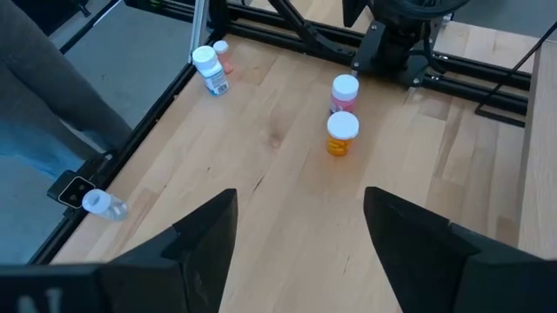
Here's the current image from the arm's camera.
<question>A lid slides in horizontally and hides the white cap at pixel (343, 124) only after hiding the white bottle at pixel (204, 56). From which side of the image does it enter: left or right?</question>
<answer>left</answer>
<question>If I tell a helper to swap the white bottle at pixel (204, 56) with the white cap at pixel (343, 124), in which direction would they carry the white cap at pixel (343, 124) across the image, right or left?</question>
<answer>left</answer>
